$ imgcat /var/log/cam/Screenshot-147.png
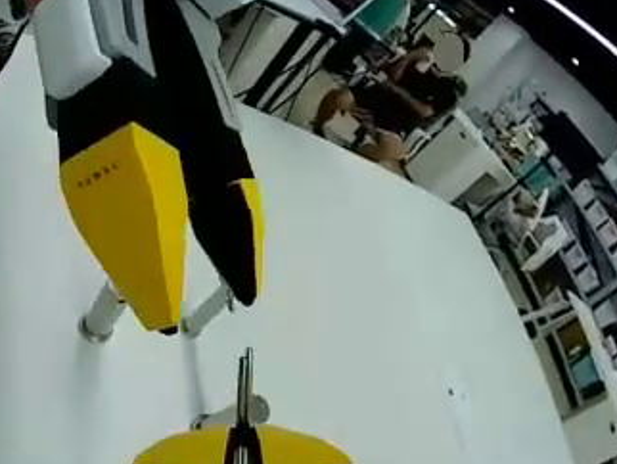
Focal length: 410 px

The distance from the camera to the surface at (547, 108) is 4.88 m.
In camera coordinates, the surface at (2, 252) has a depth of 0.23 m.
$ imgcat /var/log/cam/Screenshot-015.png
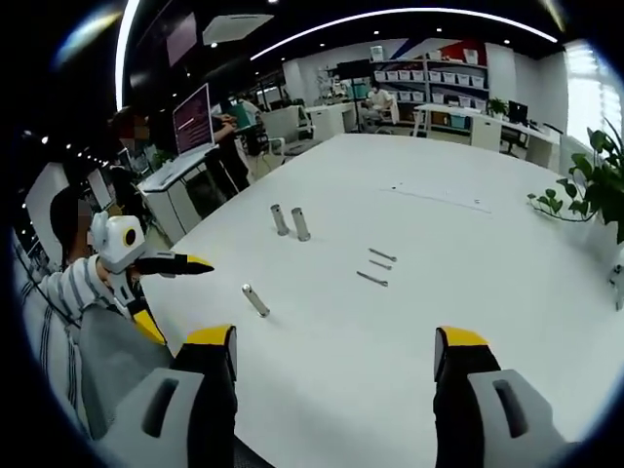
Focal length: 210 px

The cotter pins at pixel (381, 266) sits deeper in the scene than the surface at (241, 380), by 0.11 m.
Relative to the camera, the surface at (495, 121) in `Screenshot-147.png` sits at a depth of 5.13 m.
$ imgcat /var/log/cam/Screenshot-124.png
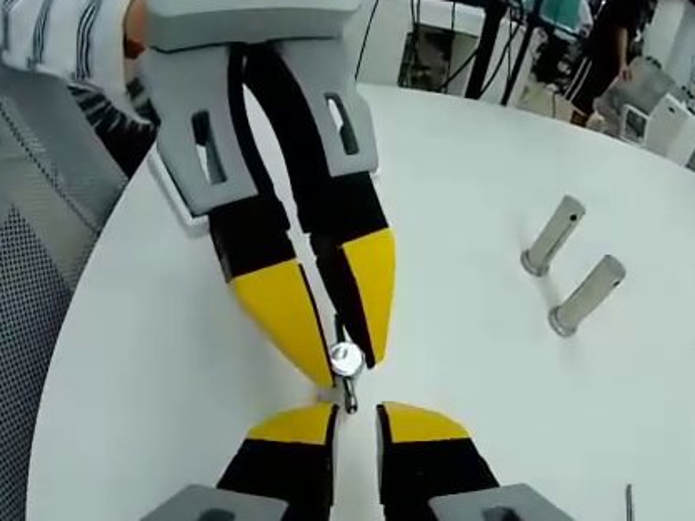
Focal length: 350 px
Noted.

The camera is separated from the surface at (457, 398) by 0.18 m.
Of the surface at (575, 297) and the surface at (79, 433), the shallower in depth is the surface at (79, 433).
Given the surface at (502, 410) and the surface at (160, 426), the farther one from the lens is the surface at (502, 410).
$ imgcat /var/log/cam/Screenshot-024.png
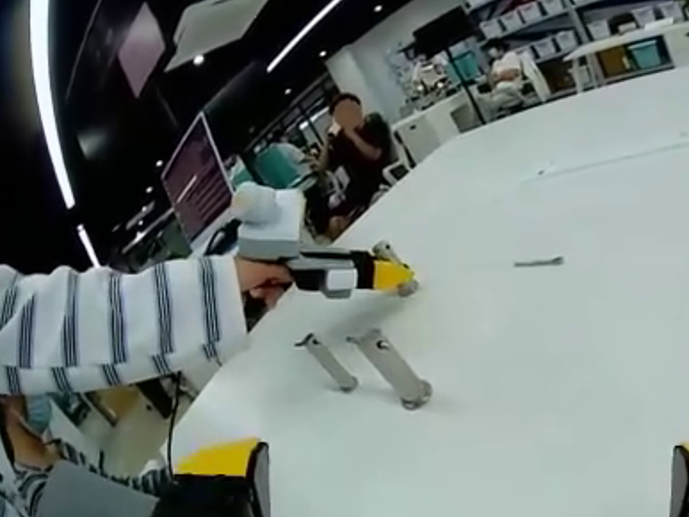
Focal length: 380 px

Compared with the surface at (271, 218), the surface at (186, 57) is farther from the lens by 2.53 m.
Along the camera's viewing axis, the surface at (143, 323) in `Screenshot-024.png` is 0.34 m out.
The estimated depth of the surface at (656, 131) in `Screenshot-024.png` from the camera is 0.38 m.
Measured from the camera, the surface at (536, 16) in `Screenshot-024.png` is 3.87 m away.
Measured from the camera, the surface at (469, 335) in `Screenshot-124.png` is 0.20 m away.
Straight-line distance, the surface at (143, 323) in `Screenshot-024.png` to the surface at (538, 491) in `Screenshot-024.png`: 0.36 m.
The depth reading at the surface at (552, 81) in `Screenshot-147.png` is 4.81 m.
